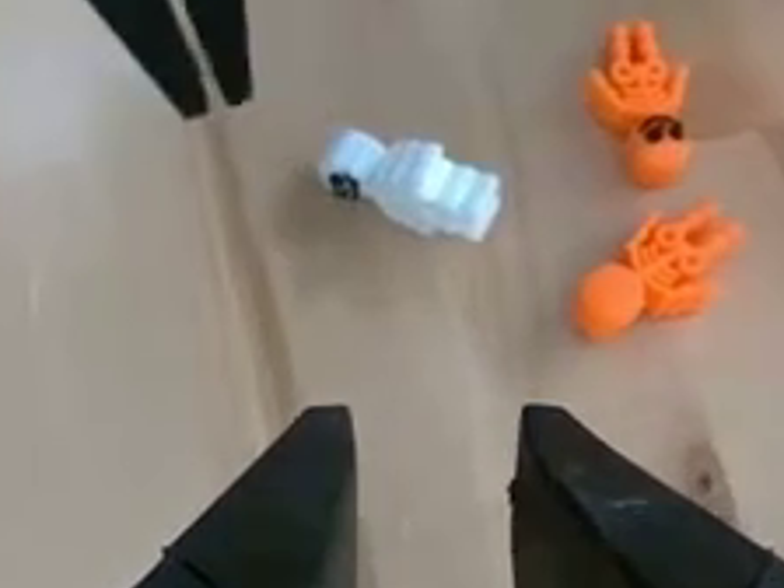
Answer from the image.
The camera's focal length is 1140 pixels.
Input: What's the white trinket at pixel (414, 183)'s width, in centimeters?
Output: 1.7
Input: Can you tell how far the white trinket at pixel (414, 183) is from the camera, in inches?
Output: 8.3
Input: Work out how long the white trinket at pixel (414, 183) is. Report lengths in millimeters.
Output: 34
